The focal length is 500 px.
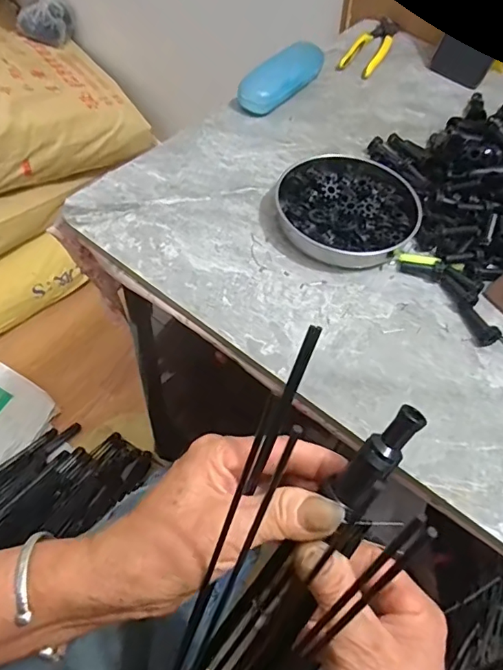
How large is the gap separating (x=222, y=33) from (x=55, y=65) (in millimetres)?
818

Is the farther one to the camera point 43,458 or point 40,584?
point 43,458

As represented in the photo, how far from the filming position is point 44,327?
4.369 feet

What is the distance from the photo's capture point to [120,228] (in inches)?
18.99

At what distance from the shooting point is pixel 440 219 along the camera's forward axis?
509 millimetres

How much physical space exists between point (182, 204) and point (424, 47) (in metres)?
0.518

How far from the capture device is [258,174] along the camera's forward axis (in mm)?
548

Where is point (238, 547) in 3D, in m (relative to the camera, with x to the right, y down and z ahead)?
(-0.006, 0.103, 0.240)

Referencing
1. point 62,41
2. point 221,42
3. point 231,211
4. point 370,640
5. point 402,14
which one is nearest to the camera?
point 370,640

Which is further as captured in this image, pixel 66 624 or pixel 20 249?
pixel 20 249

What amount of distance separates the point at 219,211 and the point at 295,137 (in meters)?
0.163

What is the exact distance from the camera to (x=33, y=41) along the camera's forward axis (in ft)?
4.136

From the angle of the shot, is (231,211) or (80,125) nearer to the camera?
(231,211)

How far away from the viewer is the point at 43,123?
109.9cm

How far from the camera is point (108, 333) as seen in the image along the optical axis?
132.6cm

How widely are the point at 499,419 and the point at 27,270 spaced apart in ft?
3.750

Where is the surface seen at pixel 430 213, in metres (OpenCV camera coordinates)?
(0.184, -0.125, 0.512)

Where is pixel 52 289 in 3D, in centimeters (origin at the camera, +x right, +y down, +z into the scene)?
(-52.5, -12.1, 131.4)

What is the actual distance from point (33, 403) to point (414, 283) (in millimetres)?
1006

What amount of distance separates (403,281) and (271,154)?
0.725 feet

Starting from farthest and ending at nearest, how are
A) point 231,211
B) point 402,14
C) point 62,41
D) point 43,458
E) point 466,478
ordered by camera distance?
1. point 62,41
2. point 43,458
3. point 402,14
4. point 231,211
5. point 466,478

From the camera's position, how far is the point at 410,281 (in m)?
0.475

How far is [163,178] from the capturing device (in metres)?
0.528
